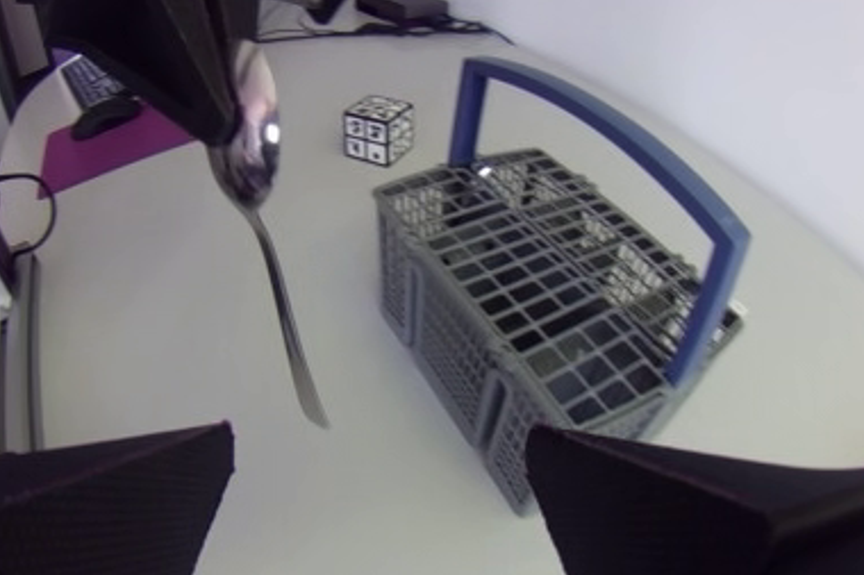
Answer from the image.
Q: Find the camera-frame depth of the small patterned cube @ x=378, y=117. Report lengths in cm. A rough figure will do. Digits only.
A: 55
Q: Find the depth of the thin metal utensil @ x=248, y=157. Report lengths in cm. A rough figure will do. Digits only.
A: 11
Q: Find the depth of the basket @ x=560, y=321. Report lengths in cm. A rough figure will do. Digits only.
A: 26
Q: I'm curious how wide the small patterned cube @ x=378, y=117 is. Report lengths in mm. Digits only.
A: 80
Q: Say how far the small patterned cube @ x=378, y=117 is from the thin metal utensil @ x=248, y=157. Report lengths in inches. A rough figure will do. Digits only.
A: 19
